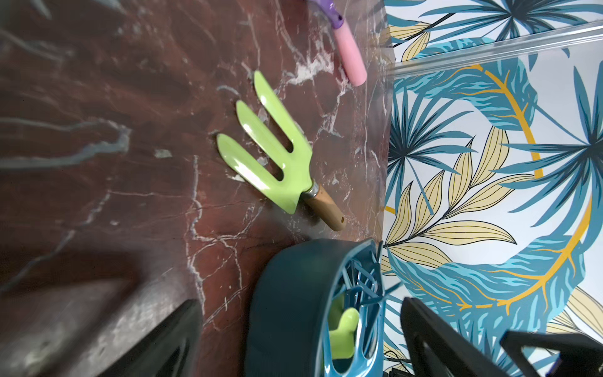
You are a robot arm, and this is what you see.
estimated depth of pixel (122, 71): 0.09 meters
pixel (184, 219) distance from viewpoint: 0.11 meters
true distance pixel (464, 316) to pixel (467, 346): 0.77 meters
